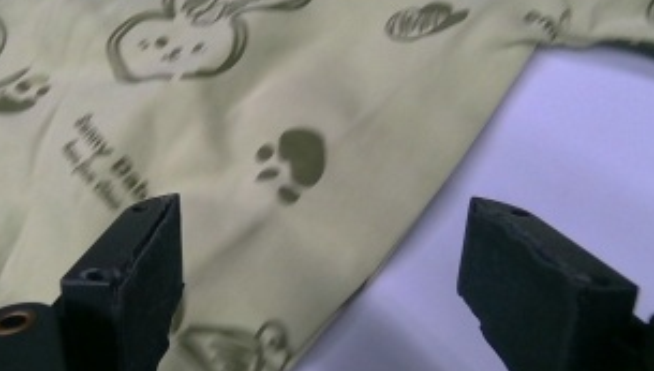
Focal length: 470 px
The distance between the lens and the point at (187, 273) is 14.0 cm.
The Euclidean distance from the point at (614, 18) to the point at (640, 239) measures 8.2 cm.
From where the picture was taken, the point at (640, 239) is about 14.3 cm away.
